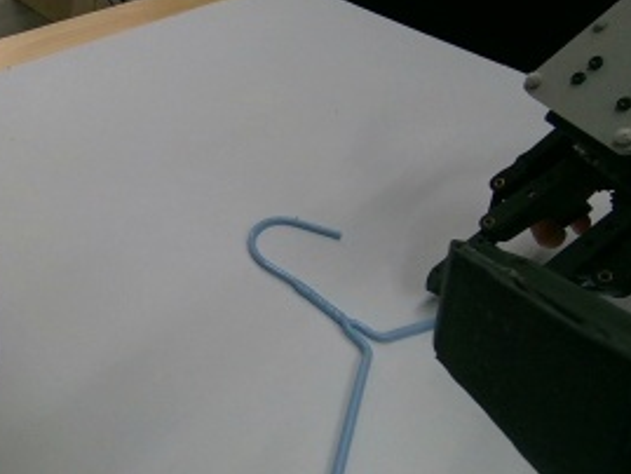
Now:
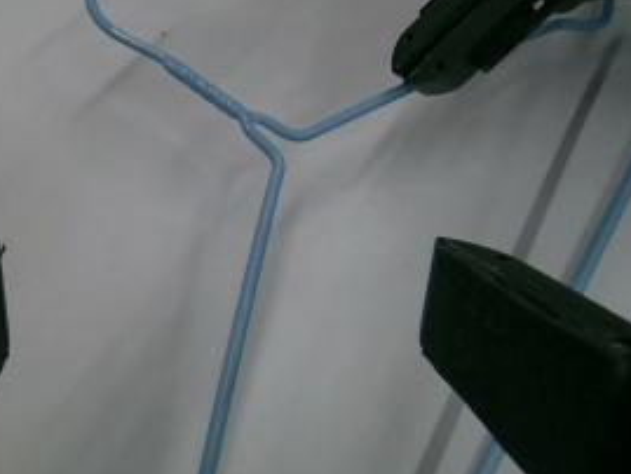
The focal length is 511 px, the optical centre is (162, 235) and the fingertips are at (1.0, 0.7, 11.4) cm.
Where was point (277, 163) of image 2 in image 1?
[366, 352]
